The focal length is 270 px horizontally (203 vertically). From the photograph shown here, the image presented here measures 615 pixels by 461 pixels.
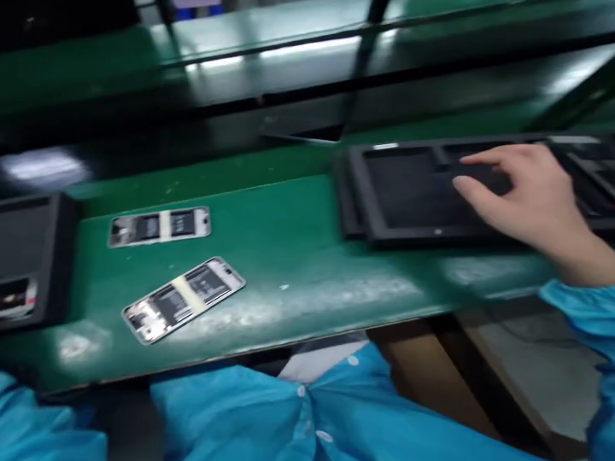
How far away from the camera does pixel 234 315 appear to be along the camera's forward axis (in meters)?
0.346

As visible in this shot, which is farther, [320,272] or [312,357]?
[312,357]

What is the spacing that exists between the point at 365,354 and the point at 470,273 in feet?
0.903

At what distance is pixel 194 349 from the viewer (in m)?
0.316

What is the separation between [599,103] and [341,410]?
0.676 meters

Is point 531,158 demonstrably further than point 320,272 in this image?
No

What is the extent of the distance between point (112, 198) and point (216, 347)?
0.404m

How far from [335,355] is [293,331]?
0.748 ft

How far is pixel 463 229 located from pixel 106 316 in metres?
0.516

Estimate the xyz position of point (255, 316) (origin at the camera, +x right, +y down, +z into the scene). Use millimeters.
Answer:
(-72, 157, 348)

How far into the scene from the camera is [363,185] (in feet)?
1.349

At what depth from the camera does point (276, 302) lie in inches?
14.20

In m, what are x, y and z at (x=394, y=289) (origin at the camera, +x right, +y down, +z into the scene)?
(0.114, 0.108, 0.390)

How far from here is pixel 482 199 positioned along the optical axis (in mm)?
315

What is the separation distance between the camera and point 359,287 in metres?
0.383

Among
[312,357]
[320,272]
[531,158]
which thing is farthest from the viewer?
[312,357]

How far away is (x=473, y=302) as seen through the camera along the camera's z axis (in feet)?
1.433

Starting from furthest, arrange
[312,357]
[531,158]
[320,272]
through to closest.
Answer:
[312,357], [320,272], [531,158]

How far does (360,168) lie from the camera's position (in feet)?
1.410

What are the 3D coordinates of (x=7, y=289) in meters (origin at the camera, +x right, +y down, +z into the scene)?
(-0.452, 0.119, 0.312)

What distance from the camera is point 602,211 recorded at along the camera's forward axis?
42.3 centimetres

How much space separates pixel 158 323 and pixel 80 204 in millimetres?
344
